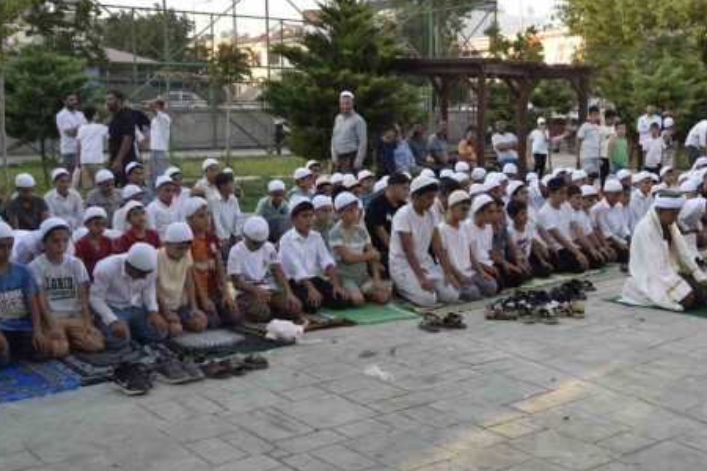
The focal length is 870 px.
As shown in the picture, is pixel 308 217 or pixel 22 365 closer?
pixel 22 365

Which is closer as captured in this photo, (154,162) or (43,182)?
(154,162)

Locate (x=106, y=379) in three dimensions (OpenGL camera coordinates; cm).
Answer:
(-173, -101, -617)

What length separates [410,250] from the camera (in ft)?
27.9

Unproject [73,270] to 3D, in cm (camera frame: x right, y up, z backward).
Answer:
(-219, -28, -697)

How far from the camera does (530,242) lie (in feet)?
32.7

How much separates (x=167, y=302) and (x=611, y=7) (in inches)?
1254

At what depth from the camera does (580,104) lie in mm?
21498

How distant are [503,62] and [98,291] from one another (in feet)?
42.4

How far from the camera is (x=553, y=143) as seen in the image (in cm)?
3513

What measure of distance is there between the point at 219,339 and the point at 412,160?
8.08 metres

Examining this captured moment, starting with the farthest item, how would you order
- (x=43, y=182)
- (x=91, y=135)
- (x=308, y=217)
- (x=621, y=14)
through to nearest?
(x=621, y=14)
(x=43, y=182)
(x=91, y=135)
(x=308, y=217)

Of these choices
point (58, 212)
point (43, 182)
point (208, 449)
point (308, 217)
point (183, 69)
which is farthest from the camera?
point (183, 69)

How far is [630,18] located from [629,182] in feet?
78.1

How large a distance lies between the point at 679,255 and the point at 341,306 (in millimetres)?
3300

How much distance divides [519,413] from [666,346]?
2.17m

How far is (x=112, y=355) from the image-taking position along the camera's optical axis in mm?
6719

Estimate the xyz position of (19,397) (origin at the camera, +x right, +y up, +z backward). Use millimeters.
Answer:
(-2177, -1067, -5795)

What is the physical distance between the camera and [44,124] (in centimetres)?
1854

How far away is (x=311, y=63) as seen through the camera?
1736cm

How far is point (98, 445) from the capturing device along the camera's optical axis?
4.94 meters

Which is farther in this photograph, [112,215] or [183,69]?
[183,69]

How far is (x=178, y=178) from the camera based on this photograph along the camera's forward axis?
9.76 meters
